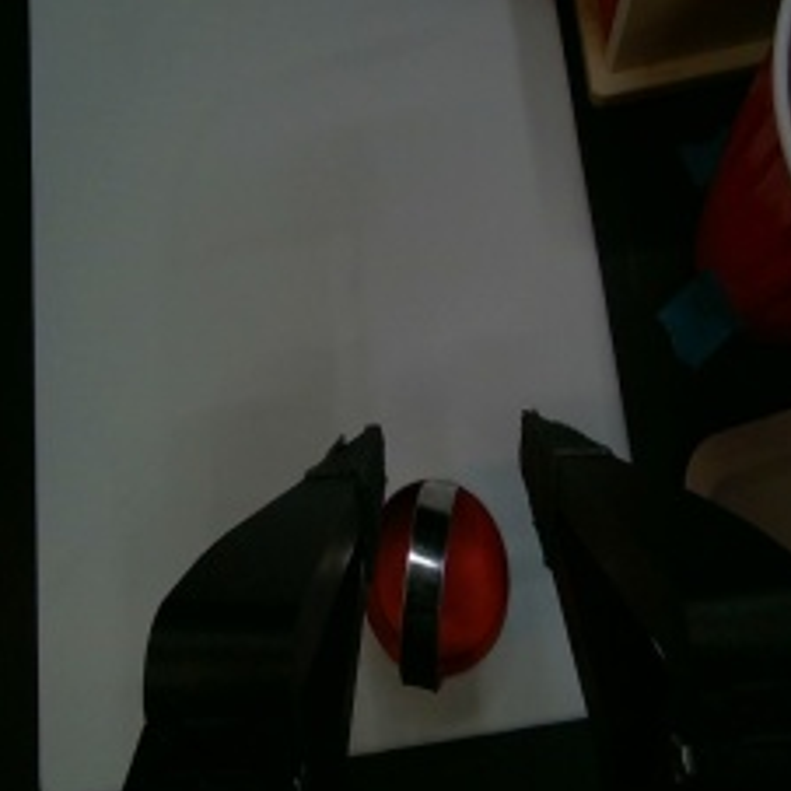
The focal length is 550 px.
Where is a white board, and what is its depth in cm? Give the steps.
Pixel: (295, 194)
Opposite edges: (35, 369), (609, 362)
Apparent span = sqrt((609 - 35)^2 + (369 - 362)^2) = 574 px
Actual span ≈ 26.2 cm
Distance from the camera = focal length * actual span / apparent span = 550 * 26.2 / 574 = 25.1 cm
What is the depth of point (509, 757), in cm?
22.5
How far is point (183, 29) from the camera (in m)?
0.267
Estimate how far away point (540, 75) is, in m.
0.250
